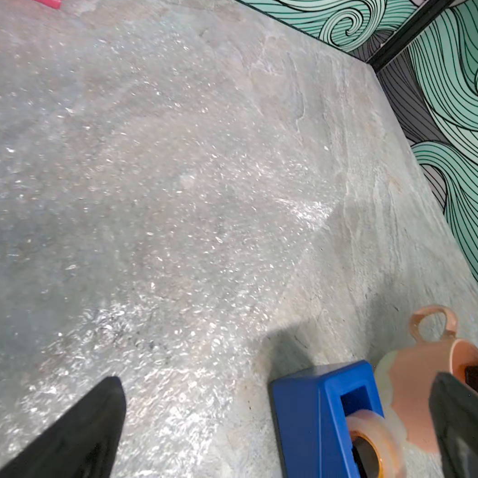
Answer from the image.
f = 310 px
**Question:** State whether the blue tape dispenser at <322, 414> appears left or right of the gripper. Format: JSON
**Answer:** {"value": "right"}

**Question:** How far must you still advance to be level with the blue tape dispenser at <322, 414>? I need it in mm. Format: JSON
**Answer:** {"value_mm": 67}

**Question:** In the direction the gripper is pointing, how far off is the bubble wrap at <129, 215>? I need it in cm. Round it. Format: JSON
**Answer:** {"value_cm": 16}

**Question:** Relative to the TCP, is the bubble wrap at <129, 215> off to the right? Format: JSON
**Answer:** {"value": false}

